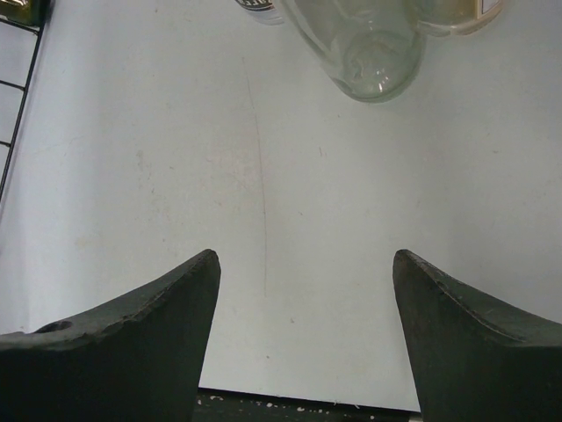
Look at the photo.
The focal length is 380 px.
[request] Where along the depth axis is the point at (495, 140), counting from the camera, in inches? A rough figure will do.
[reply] Estimated at 12 in.
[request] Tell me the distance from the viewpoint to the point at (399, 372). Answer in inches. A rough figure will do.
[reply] 12 in, roughly.
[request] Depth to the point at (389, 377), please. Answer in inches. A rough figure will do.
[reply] Depth: 12 in.
